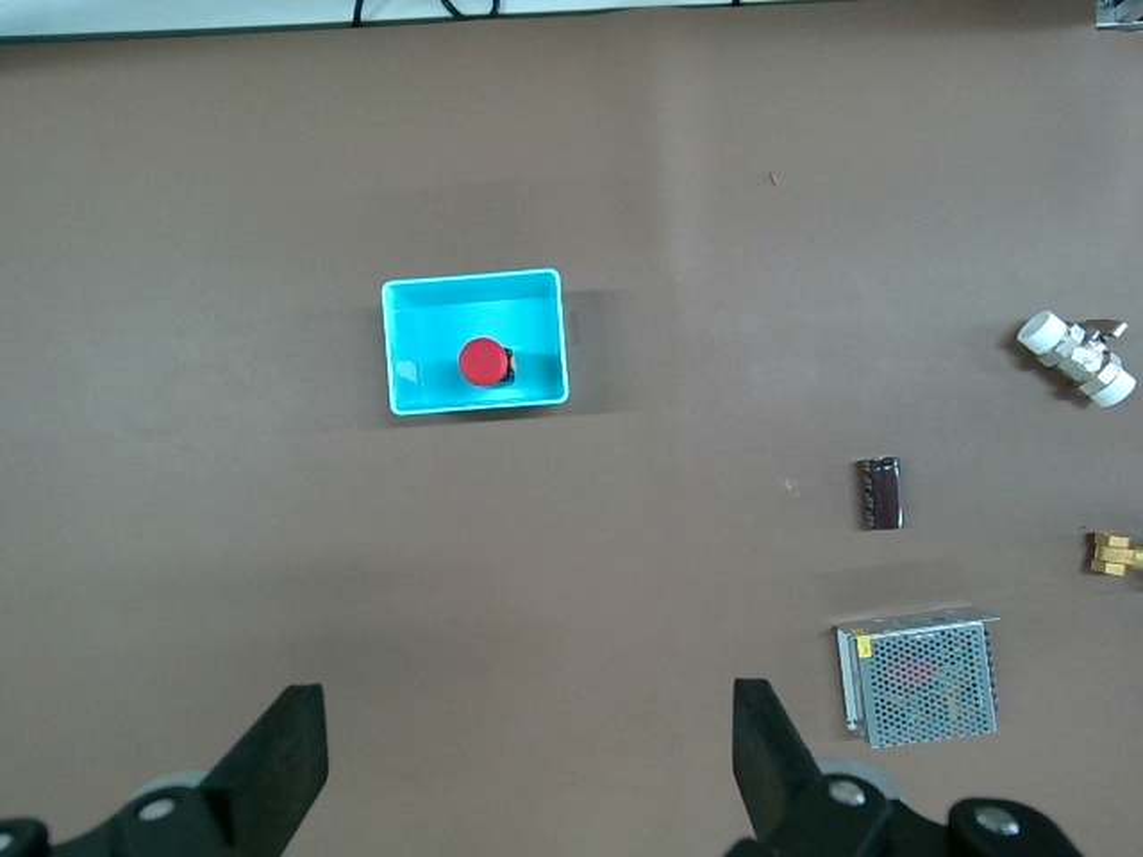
Prompt: Wider than 0.8 in? I mean the red button.
Options: No | Yes
Response: Yes

